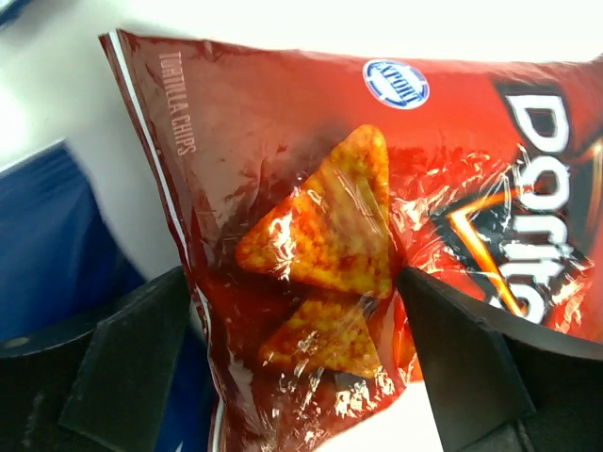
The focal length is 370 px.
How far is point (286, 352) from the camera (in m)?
0.13
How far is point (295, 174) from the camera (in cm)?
12.0
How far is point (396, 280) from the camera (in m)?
0.14
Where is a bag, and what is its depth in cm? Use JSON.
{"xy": [315, 173], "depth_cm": 12.1}
